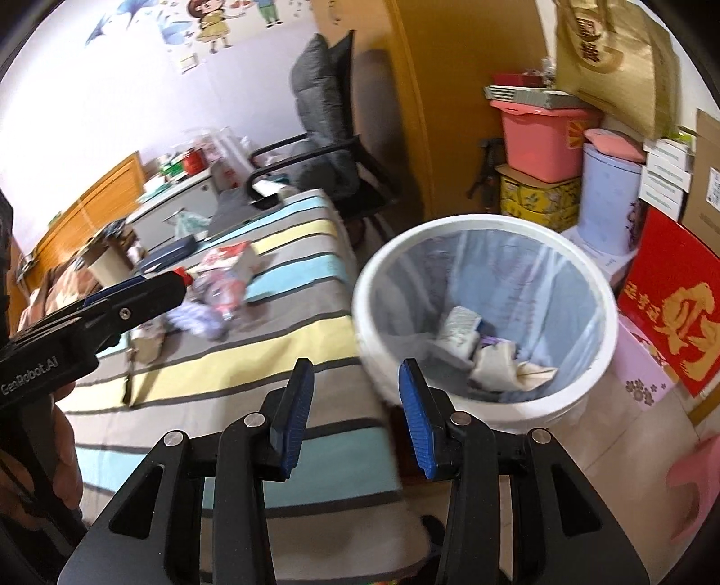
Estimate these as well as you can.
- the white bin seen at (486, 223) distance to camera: 28.6 centimeters
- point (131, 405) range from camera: 20.9 centimeters
